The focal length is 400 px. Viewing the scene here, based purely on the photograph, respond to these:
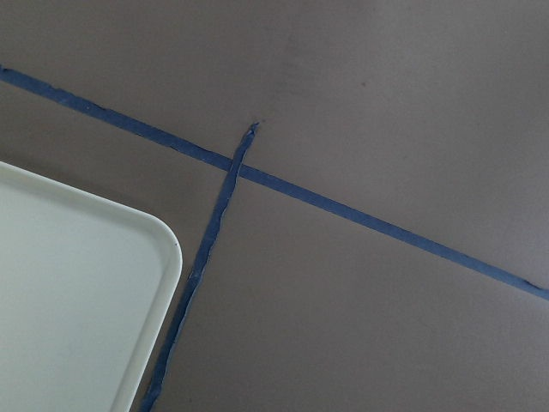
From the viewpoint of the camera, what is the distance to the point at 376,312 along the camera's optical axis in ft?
1.057

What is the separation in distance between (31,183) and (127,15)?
138 mm

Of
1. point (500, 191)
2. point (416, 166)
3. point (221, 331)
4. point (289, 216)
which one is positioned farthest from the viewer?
point (500, 191)

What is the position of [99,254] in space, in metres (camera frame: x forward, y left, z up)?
(0.264, 0.116, -0.031)

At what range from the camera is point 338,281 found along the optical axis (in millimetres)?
316

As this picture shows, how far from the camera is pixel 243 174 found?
30.2cm

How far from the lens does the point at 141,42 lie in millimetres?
290

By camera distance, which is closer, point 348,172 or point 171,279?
point 171,279

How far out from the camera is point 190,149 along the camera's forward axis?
11.51 inches

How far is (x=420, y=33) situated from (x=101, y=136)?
290 millimetres

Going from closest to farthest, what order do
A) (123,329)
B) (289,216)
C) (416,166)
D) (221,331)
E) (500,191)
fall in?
(123,329), (221,331), (289,216), (416,166), (500,191)

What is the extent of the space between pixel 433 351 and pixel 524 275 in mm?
120

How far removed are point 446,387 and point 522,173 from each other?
0.212 meters

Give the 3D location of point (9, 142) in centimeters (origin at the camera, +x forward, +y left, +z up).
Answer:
(25.9, 17.2, 4.3)

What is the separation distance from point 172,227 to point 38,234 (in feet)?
0.276

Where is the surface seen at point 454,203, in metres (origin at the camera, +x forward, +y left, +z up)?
(0.355, -0.160, 0.004)

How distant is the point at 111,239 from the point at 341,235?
0.562 feet

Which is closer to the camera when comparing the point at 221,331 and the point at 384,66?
the point at 221,331

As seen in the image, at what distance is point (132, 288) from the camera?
0.267 metres

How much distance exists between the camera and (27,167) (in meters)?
0.260

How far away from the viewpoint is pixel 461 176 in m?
0.360

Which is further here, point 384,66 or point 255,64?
point 384,66

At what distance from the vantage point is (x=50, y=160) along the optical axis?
0.264 metres
